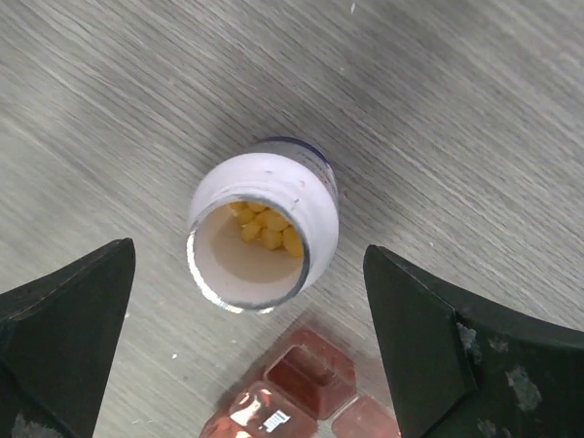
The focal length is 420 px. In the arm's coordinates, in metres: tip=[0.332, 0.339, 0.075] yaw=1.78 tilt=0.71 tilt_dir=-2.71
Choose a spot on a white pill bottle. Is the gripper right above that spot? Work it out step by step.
White pill bottle: pixel (249, 277)
Where the gripper would land: (244, 253)
Gap right in the image ≈ 0.007 m
Gap up in the image ≈ 0.001 m
Image right, in the arm's axes = (cos(yaw), sin(yaw)) = (cos(1.78), sin(1.78)) = (-0.208, 0.978)
Image up, in the arm's axes = (-sin(yaw), cos(yaw)) = (-0.978, -0.208)
Move = gap right * image right + gap up * image up = 0.007 * (-0.208, 0.978) + 0.001 * (-0.978, -0.208) = (-0.002, 0.007) m
New position = tip + move = (0.332, 0.339) + (-0.002, 0.007) = (0.330, 0.346) m
Distance to move = sqrt((-0.002)^2 + 0.007^2) = 0.007 m
Lined up (within 0.02 m)? 0.007 < 0.02, so yes
